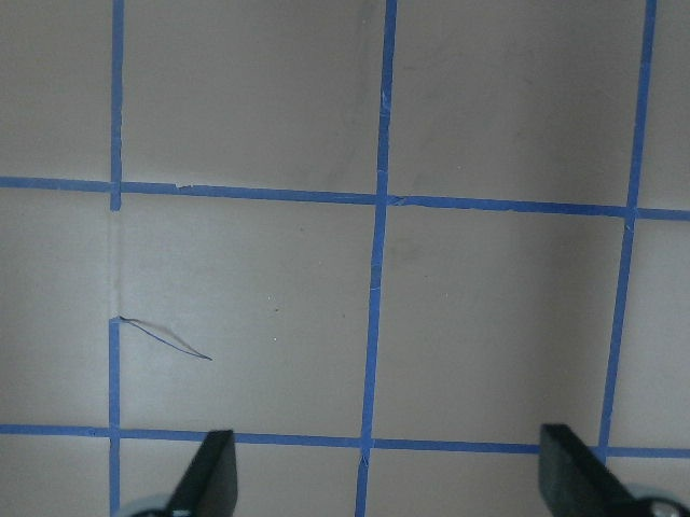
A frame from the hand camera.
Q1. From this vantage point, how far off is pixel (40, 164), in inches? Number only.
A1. 18.0

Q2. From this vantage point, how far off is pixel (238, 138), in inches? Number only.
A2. 18.1

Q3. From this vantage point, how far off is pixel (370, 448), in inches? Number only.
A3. 19.5

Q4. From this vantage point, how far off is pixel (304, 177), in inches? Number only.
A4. 18.3

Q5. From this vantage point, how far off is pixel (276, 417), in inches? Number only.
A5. 19.3

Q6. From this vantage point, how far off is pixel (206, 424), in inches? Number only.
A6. 19.3

